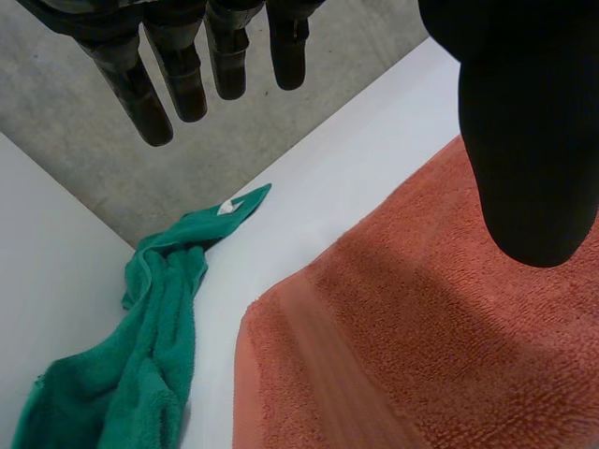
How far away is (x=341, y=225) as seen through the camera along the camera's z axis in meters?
0.333

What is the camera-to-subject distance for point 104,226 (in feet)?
2.010

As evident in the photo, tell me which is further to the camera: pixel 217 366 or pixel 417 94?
pixel 417 94

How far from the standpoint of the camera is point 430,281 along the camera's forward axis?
0.215 meters

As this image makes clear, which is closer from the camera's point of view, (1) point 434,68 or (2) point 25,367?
(2) point 25,367

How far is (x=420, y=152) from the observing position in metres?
0.345

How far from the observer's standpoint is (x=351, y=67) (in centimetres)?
64.4

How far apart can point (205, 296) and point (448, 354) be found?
0.283 m

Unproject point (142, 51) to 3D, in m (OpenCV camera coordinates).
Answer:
(-0.242, -0.270, 0.559)

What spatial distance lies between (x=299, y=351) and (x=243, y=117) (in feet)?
1.597

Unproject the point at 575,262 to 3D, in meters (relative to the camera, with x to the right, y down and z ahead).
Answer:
(0.126, 0.016, 0.167)

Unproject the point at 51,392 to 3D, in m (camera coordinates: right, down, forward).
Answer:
(-0.205, 0.135, 0.299)

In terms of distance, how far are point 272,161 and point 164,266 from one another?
1.014 feet

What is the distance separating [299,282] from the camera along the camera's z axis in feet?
0.969

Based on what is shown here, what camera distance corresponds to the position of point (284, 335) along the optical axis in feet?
0.845

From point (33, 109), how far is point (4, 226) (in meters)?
0.238

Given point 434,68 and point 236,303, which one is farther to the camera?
point 434,68

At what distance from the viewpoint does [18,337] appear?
332mm

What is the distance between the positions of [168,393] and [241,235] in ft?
0.807

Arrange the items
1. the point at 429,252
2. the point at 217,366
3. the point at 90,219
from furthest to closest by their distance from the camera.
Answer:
the point at 90,219 → the point at 217,366 → the point at 429,252

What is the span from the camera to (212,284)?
40.8cm

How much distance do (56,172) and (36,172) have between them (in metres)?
0.043

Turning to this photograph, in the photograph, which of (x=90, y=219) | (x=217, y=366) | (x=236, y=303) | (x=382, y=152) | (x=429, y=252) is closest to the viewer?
(x=429, y=252)
